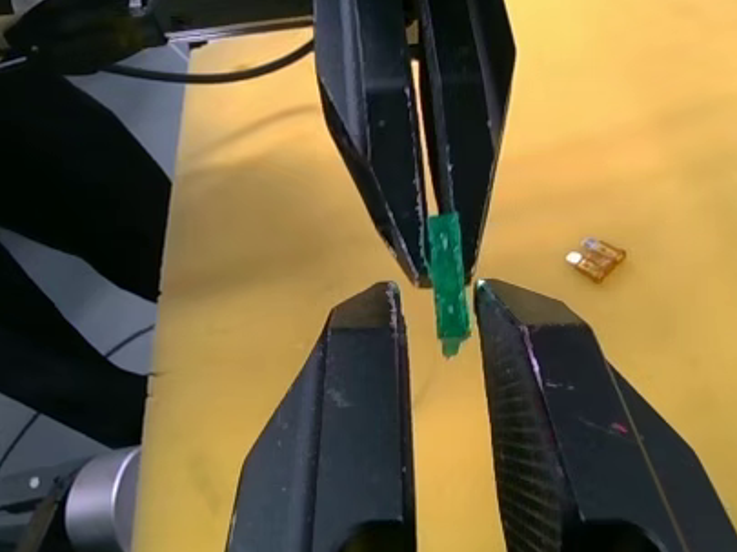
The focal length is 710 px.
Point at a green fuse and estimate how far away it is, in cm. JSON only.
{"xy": [444, 266], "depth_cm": 9.9}
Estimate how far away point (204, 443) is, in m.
0.30
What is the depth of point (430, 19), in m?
0.13
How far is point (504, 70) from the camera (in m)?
0.12
